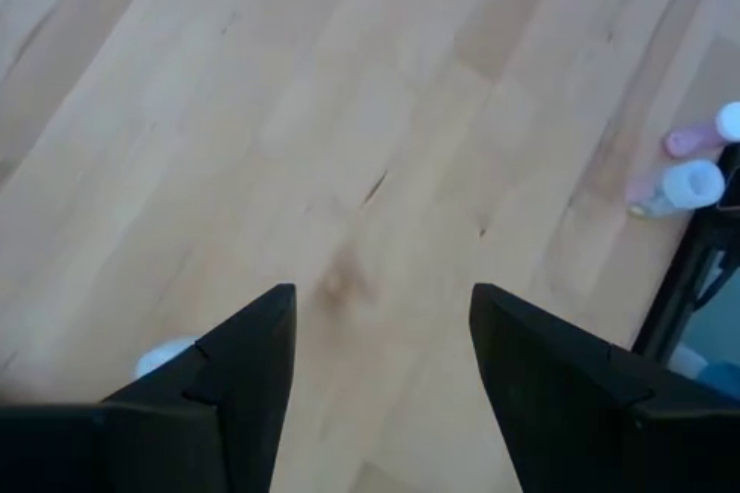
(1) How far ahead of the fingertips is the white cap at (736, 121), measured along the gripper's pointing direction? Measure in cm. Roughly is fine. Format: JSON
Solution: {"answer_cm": 24}
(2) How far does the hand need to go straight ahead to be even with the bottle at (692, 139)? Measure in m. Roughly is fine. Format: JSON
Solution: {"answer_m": 0.27}
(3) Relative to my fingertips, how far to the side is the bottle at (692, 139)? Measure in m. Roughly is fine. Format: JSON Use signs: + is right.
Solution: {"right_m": 0.26}
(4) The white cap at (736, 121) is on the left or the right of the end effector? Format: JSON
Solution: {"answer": "right"}
